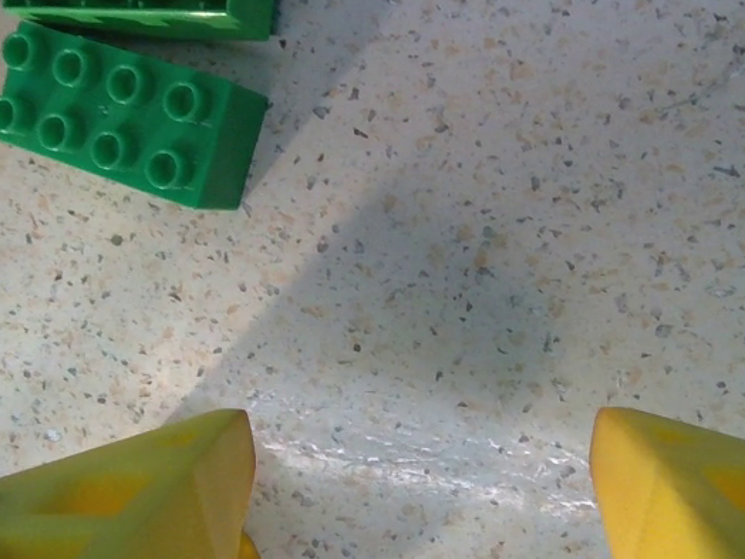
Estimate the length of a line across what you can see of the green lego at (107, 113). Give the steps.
Physical size ≈ 6.4 cm
Edges: (6, 83), (250, 156)
Size in the image = √((250 − 6)² + (156 − 83)²) = 255 px
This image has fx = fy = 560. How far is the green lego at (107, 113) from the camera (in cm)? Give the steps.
Distance from the camera = focal length × physical size / size in the image = 560 × 6.4 / 255 = 14.1 cm
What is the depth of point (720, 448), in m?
0.074
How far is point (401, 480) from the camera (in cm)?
14.1
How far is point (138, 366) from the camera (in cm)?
15.7
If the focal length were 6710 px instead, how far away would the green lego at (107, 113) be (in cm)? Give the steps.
Distance from the camera = focal length × physical size / size in the image = 6710 × 6.4 / 255 = 168.4 cm
